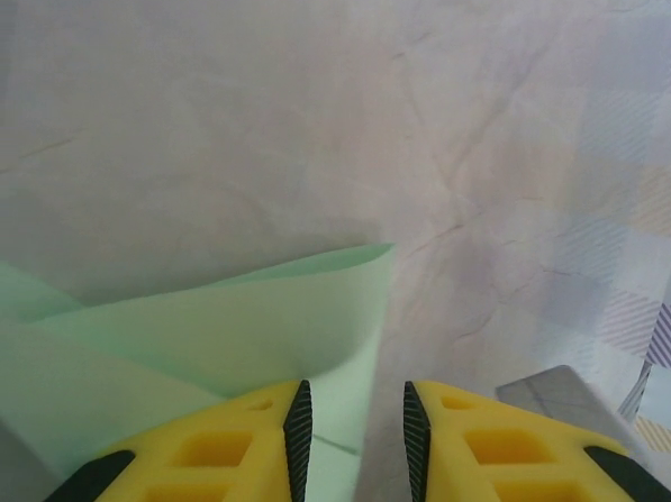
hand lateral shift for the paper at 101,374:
Left 4.1 cm
